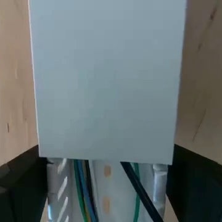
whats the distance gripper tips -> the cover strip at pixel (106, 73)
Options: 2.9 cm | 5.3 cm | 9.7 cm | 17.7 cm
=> 5.3 cm
